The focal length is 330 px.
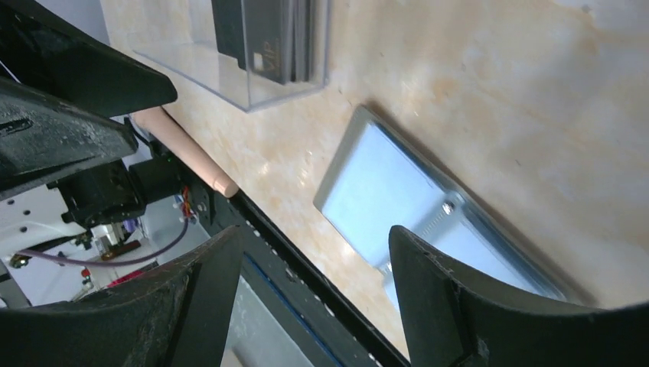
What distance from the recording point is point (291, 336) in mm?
417

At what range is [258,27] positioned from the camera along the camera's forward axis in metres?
0.23

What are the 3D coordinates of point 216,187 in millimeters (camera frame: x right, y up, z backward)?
(-136, -2, -416)

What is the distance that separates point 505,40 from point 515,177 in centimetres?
6.2

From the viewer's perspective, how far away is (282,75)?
230 millimetres

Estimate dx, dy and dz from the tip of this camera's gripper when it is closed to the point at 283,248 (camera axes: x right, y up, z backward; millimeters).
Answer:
(-42, -50, -224)

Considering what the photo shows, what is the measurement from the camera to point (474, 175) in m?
0.17

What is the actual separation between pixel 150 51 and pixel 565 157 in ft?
1.58

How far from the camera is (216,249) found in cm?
11.0

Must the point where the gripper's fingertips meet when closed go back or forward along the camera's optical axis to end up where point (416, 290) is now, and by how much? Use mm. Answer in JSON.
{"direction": "back", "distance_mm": 40}

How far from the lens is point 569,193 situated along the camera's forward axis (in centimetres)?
14.2

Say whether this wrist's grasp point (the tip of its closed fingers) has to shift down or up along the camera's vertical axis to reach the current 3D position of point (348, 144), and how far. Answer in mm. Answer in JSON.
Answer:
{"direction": "up", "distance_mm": 48}

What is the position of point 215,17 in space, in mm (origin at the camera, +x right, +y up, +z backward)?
(-94, 144, -282)

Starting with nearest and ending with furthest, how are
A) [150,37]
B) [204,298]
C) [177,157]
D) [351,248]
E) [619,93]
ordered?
[204,298] → [619,93] → [351,248] → [150,37] → [177,157]

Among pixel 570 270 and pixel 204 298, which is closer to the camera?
pixel 204 298

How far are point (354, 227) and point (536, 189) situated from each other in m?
0.12

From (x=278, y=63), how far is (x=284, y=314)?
305 millimetres

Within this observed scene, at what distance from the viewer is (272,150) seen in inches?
12.04

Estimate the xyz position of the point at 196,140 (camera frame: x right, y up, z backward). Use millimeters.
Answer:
(-169, 60, -433)

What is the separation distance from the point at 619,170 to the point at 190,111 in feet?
1.36

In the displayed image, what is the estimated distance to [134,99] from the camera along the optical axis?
167 mm

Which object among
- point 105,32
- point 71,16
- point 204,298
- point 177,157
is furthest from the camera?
point 105,32

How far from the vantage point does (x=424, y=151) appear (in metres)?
0.19

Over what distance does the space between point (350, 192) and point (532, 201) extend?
0.11 meters

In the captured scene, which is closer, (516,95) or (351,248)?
(516,95)

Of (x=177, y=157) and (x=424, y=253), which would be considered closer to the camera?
(x=424, y=253)

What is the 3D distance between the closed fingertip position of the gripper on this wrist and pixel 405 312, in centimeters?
5.0
